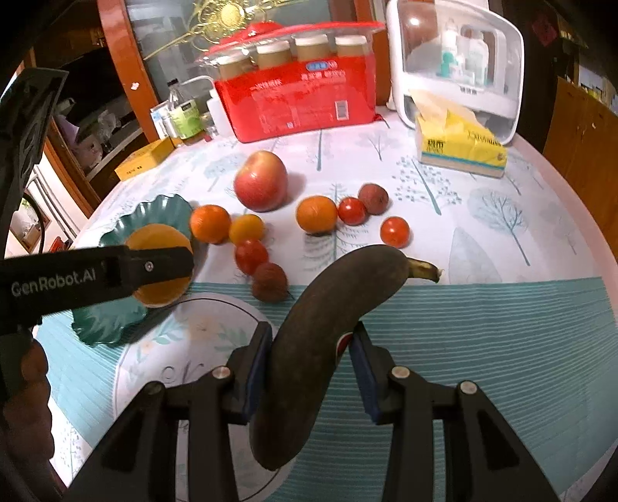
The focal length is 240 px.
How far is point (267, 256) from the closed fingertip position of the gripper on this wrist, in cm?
9.7

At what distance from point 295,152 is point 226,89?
17.8cm

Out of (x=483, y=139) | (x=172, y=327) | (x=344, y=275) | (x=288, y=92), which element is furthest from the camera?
(x=288, y=92)

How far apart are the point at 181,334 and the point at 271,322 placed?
0.09 metres

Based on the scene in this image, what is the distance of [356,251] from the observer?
0.414ft

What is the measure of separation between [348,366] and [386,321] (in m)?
0.04

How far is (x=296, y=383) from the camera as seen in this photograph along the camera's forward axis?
9.0 centimetres

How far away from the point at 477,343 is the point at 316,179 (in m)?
0.26

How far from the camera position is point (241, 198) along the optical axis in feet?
0.82

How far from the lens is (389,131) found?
36.6 cm

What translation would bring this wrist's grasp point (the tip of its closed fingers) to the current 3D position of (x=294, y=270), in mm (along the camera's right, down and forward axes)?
(-15, -32, 83)

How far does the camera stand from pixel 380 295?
11.7 cm

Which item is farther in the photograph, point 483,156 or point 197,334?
point 483,156

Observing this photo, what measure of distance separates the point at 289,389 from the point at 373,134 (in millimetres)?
412

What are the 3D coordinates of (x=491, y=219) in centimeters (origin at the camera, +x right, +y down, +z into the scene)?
(20.9, -5.4, 21.0)

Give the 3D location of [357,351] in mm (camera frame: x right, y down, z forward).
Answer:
(21, 38, 98)

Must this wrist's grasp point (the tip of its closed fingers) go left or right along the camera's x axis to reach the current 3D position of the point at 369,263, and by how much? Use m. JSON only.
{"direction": "right", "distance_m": 0.029}

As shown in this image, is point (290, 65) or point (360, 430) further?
point (290, 65)

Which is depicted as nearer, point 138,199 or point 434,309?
point 434,309

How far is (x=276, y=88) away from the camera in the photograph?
1.037 ft

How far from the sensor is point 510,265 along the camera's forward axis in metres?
0.17

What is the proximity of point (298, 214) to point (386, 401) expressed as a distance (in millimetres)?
182

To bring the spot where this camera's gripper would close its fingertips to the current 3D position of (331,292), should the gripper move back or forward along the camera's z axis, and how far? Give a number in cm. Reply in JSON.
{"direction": "back", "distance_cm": 2.1}

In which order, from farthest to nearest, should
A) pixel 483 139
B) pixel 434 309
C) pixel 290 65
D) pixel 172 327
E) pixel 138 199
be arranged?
1. pixel 138 199
2. pixel 290 65
3. pixel 483 139
4. pixel 172 327
5. pixel 434 309

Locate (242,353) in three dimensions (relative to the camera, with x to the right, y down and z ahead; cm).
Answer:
(-2.9, 3.7, 9.3)

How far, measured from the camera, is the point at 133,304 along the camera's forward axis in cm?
21.1

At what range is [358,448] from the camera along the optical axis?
0.12 meters
